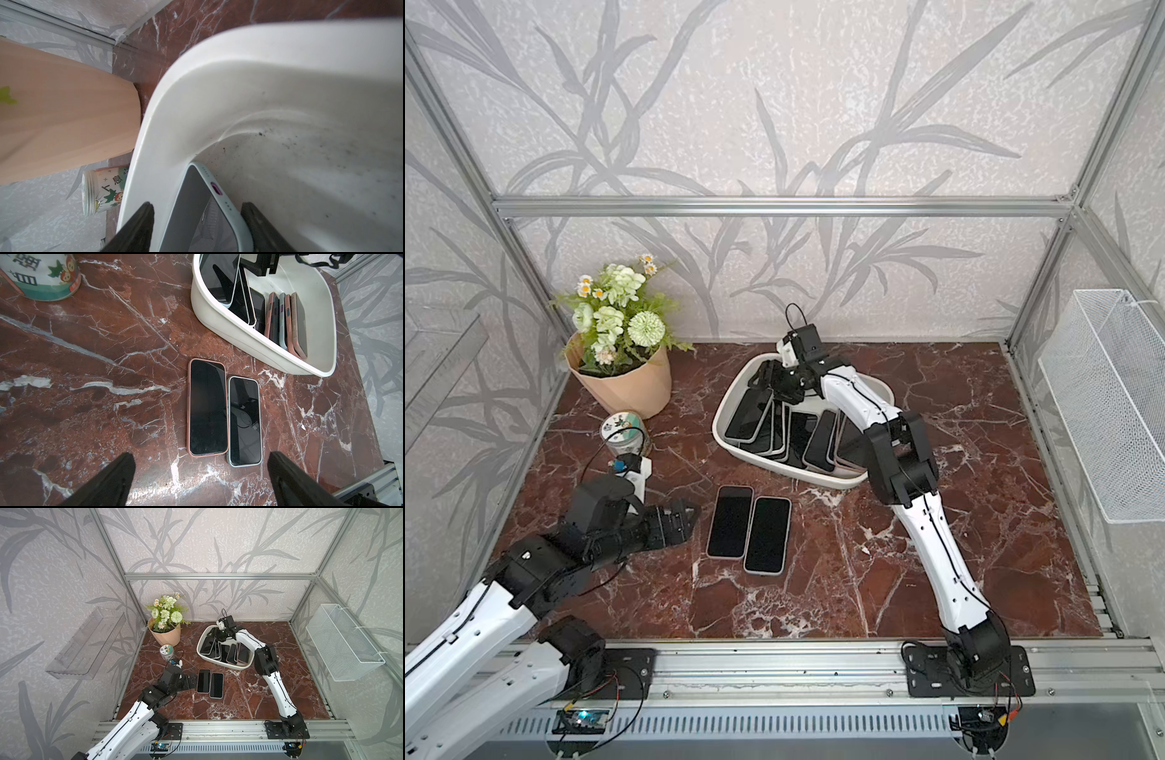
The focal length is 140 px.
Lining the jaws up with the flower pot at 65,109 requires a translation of 17.9 cm to the left and 2.2 cm up.
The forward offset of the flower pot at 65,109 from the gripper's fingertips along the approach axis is 11.7 cm.
